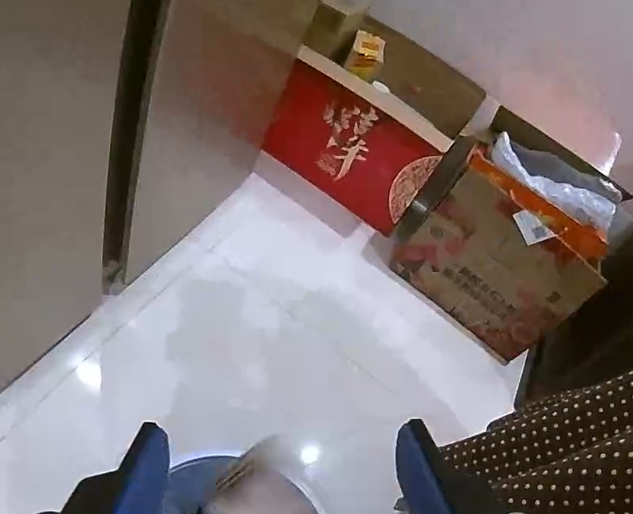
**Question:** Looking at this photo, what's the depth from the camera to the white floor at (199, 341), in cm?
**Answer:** It's about 87.5 cm away.

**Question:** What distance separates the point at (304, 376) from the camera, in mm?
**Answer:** About 913 mm.

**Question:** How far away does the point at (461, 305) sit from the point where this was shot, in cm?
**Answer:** I'd say 112.7 cm.

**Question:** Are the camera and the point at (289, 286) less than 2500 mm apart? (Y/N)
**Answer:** Y

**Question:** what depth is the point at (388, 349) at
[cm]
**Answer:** The depth is 103.2 cm.

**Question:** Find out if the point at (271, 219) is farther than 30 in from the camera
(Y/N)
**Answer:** Y

